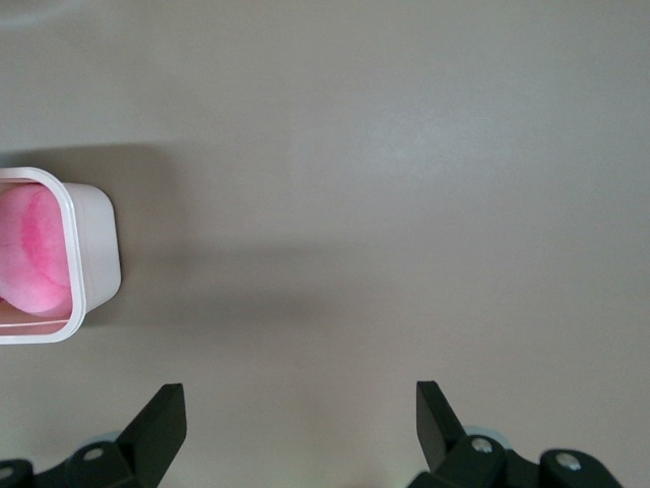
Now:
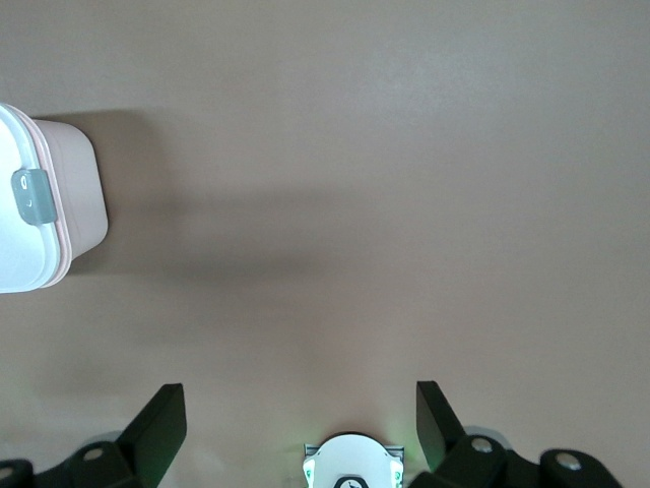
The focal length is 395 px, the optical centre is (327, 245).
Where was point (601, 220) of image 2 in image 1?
[601, 279]
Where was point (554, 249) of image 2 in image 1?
[556, 308]
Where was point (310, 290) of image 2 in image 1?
[315, 346]
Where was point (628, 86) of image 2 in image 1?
[614, 156]
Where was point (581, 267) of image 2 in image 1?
[584, 327]
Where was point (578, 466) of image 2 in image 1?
on the gripper
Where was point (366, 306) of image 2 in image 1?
[371, 364]
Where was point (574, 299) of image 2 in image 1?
[580, 359]
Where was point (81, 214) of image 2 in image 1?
[97, 269]
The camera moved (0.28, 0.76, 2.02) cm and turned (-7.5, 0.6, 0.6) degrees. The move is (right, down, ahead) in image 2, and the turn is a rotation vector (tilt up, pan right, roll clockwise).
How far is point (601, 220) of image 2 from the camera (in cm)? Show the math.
In image 1: (601, 279)
Lens distortion: small
Without the rotation = (601, 279) rotated by (7.5, -0.6, -0.6) degrees = (594, 224)
Shift in x = 594 - 601 = -7 px, too small to triangulate
Estimated depth ≈ 58.9 cm
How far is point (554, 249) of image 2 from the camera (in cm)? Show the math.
In image 1: (556, 308)
Lens distortion: small
Without the rotation = (556, 308) rotated by (7.5, -0.6, -0.6) degrees = (548, 253)
Shift in x = 548 - 554 = -6 px, too small to triangulate
Estimated depth ≈ 60.6 cm
